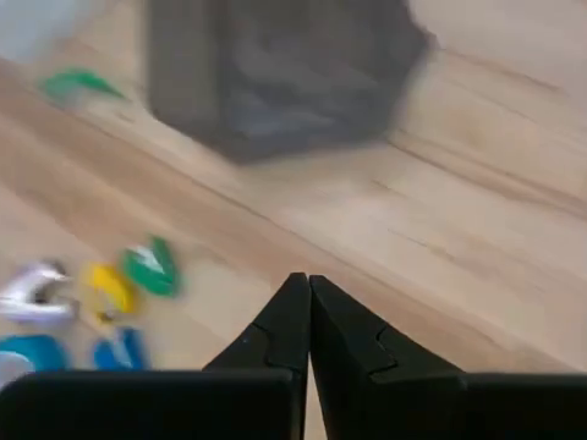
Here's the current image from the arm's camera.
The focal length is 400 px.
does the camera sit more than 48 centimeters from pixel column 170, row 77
No.
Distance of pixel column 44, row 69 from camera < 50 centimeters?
Yes.
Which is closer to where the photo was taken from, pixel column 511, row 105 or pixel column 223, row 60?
Pixel column 511, row 105.
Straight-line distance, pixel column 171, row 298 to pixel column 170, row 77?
16.3 centimeters.
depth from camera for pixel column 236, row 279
25.2 centimeters.
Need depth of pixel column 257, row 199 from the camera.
26.0 centimeters.
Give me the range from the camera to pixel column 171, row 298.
25.7 centimeters.
